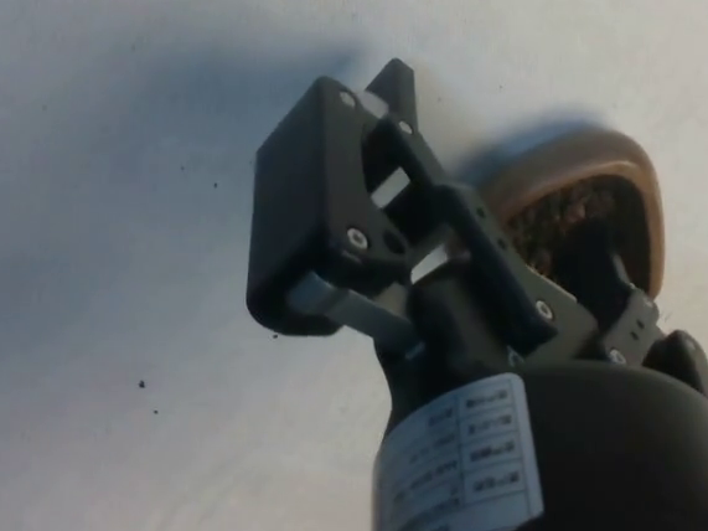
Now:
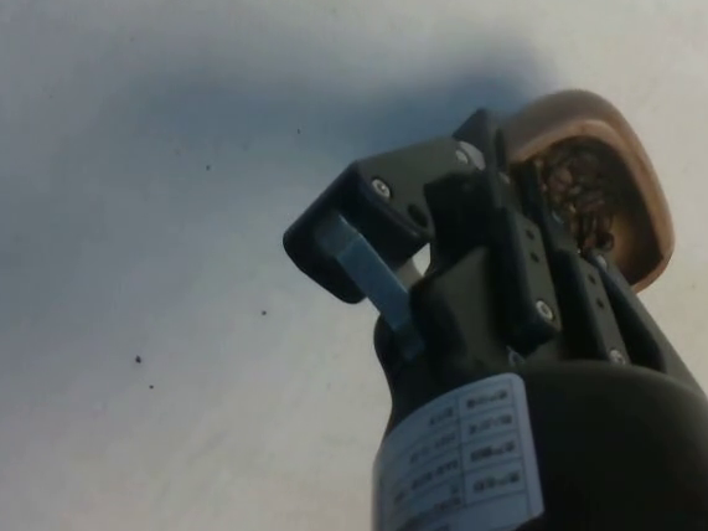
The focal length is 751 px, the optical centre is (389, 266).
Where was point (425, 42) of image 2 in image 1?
[452, 49]
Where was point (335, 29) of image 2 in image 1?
[353, 34]
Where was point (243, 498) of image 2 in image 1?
[249, 523]
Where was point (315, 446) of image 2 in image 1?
[325, 471]
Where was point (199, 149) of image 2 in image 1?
[202, 163]
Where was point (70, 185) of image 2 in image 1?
[63, 201]
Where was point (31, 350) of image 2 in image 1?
[24, 373]
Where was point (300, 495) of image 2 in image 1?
[309, 521]
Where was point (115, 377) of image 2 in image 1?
[114, 401]
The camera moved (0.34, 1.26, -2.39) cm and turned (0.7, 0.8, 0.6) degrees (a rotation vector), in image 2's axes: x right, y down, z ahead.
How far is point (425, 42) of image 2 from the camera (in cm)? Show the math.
Same point in image 1: (452, 49)
Lens distortion: small
Without the rotation = (452, 49) rotated by (-0.7, -0.8, -0.6) degrees = (439, 59)
Parallax in y = 59 − 42 = 17 px
Pixels from centre = 59 − 266 = -207 px
Depth = (focal length × move down − pixels from centre × move ahead) / parallax = (751 × 1.26 − (-207) × (-2.39)) / 17 = (946.26 − 494.73) / 17 = 451.53 / 17 = 26.6 cm
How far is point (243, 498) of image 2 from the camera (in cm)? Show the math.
Same point in image 1: (249, 523)
Lens distortion: small
Without the rotation = (249, 523) rotated by (-0.7, -0.8, -0.6) degrees = (240, 536)
Parallax in y = 536 − 498 = 38 px
Pixels from centre = 536 − 266 = 270 px
Depth = (focal length × move down − pixels from centre × move ahead) / parallax = (751 × 1.26 − 270 × (-2.39)) / 38 = (946.26 − (-645.3)) / 38 = 1591.56 / 38 = 41.9 cm
